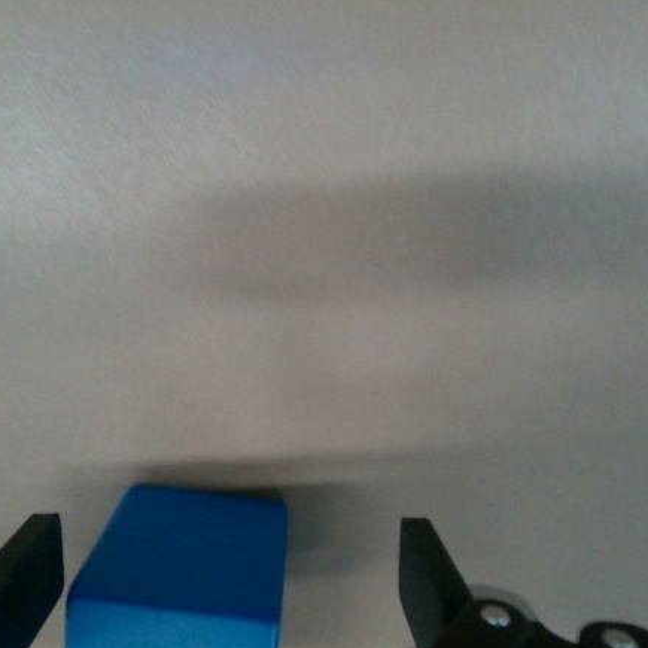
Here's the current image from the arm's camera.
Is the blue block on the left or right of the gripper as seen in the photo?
left
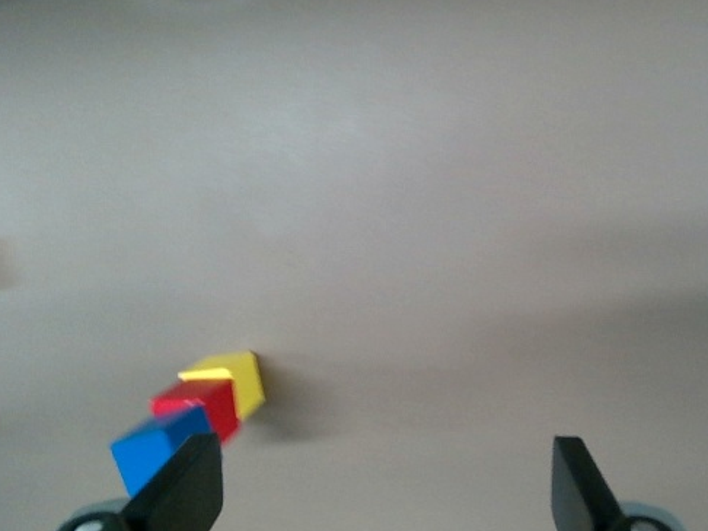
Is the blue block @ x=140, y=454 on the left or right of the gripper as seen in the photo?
left
